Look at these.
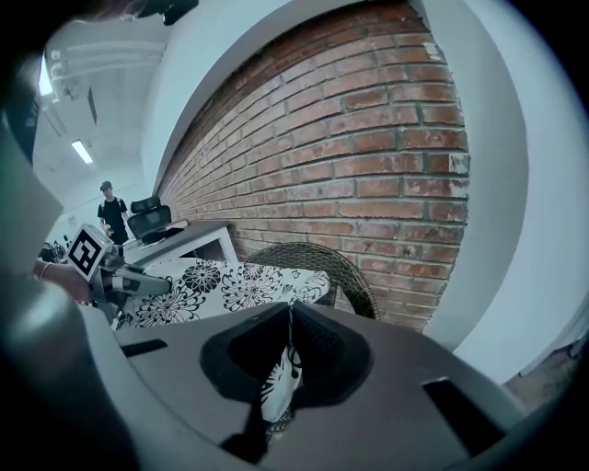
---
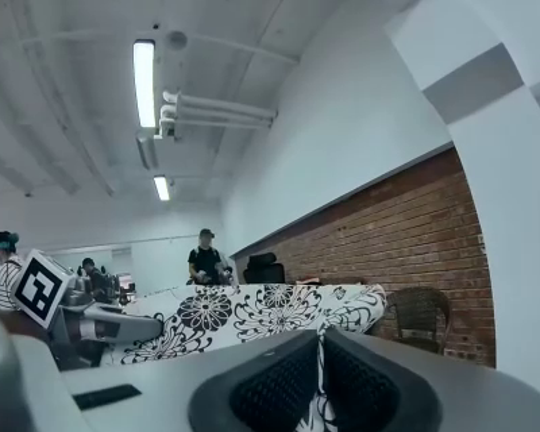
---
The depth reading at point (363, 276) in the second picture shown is 150.1 centimetres.
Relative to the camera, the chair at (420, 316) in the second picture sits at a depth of 92.1 centimetres.
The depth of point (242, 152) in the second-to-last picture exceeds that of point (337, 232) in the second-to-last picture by 9.9 centimetres.
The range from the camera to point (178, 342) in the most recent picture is 25.9 centimetres.
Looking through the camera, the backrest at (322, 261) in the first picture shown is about 43.9 centimetres away.
